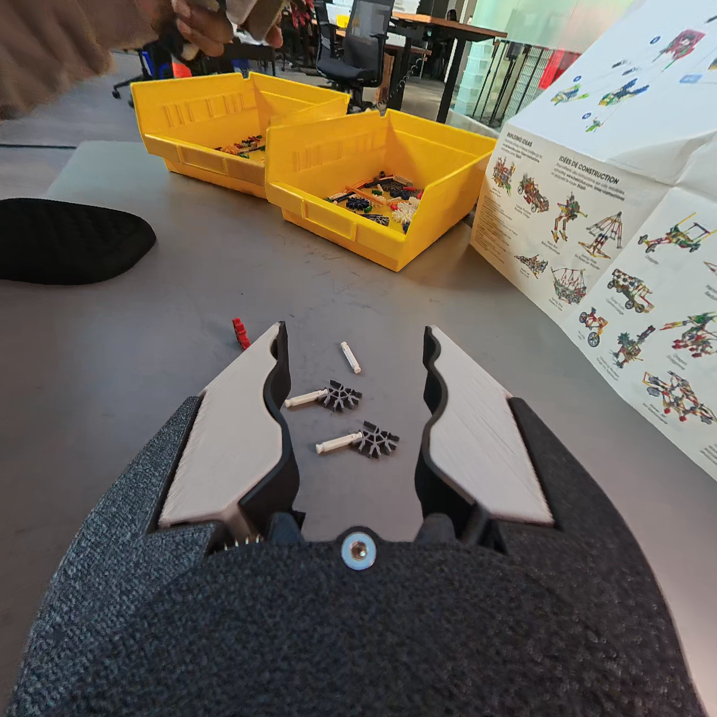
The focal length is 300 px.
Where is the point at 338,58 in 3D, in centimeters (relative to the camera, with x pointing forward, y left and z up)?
(320.5, 21.7, 319.7)

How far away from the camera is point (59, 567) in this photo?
5.81 inches

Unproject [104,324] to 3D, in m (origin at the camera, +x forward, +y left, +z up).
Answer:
(0.257, 0.217, 0.029)

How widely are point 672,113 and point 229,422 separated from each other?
36.7 cm

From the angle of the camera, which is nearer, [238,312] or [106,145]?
[238,312]

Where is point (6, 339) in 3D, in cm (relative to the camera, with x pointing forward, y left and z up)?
(23.4, 27.4, 1.5)

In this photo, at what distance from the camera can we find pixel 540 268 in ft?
1.114

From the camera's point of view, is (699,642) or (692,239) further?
(692,239)

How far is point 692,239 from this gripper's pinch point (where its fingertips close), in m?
0.263

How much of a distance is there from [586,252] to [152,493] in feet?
1.222

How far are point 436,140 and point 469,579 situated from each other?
0.606 meters

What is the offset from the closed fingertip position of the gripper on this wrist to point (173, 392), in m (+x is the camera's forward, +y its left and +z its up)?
(0.070, 0.137, -0.040)

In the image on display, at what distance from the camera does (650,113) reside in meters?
0.239

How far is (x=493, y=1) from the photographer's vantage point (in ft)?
13.064

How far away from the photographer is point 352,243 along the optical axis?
0.371 metres

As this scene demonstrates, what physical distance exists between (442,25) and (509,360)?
333.7cm

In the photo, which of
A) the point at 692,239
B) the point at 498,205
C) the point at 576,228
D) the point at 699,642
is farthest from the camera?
the point at 498,205

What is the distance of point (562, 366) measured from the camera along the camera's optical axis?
0.964 ft

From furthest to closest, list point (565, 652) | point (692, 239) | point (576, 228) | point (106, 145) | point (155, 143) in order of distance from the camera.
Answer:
1. point (106, 145)
2. point (155, 143)
3. point (576, 228)
4. point (692, 239)
5. point (565, 652)

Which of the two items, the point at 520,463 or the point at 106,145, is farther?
the point at 106,145

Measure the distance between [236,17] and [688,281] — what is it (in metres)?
0.460

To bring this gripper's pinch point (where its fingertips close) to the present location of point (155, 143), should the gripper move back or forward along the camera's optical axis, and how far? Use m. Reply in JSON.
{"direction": "forward", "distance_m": 0.282}

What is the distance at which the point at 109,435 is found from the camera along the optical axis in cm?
19.6

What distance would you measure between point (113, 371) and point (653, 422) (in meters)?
0.441

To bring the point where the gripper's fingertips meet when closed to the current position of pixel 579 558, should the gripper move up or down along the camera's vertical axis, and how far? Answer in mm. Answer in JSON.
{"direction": "down", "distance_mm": 51}

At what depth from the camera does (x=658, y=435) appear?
25.2 centimetres

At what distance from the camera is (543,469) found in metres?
0.070
